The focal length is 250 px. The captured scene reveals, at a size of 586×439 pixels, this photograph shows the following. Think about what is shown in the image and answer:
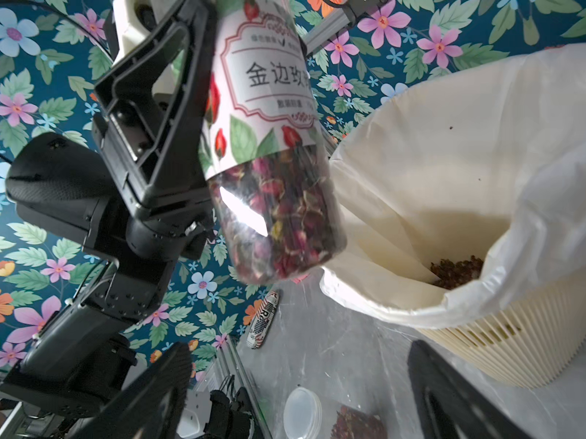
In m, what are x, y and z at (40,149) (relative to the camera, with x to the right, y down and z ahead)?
(-0.180, -0.047, 0.174)

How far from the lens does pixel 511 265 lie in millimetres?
143

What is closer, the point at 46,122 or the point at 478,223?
the point at 478,223

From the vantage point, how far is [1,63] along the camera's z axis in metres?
0.538

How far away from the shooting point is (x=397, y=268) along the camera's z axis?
15.03 inches

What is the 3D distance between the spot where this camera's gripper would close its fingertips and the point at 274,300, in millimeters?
686

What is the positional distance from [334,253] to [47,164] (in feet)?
0.682

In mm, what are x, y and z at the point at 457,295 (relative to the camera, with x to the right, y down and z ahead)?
(103, 44, 156)

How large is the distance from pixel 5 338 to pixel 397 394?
88.4 cm

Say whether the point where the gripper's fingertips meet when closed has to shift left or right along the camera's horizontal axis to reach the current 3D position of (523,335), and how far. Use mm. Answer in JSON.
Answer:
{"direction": "right", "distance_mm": 192}

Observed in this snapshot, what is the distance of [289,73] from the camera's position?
0.104m

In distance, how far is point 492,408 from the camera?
6.4 centimetres

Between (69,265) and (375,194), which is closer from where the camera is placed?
(375,194)

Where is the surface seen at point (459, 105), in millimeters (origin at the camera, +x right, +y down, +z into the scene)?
(184, -118, 270)

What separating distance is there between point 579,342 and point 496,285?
0.954 ft

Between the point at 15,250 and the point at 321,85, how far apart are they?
0.845 m

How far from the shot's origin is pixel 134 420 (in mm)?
74

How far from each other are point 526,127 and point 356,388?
18.08 inches

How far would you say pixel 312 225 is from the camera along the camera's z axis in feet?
0.341

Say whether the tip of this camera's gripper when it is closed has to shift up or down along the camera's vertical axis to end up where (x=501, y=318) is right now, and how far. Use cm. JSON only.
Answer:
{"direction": "down", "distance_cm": 2.0}

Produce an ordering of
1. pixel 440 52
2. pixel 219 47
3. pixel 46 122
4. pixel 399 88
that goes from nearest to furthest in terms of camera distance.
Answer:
pixel 219 47 → pixel 440 52 → pixel 399 88 → pixel 46 122

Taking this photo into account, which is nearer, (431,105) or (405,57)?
(431,105)

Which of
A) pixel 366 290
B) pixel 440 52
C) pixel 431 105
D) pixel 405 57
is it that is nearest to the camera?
pixel 366 290

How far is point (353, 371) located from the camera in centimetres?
49.2

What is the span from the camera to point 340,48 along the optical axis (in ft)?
1.776

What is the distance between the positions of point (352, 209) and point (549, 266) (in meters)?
0.227

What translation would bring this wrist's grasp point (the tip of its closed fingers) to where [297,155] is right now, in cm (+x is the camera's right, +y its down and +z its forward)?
(0.2, -7.4, 0.6)
